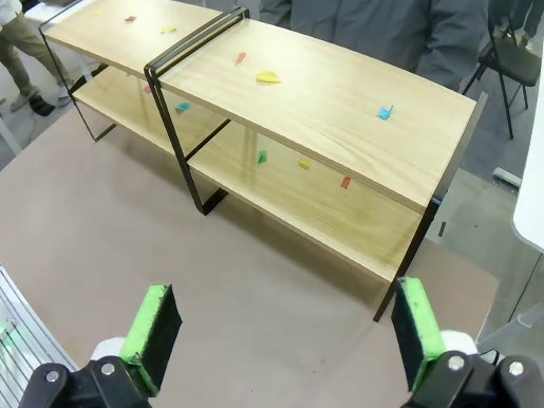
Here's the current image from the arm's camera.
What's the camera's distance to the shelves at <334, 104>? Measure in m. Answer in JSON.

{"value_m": 0.450}

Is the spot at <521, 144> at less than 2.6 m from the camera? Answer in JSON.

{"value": true}

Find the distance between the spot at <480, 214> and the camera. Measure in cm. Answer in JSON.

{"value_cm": 160.1}

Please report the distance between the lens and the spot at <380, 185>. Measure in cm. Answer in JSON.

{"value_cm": 37.9}

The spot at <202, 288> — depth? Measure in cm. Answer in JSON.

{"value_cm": 68.6}

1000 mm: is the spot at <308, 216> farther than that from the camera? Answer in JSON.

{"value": false}

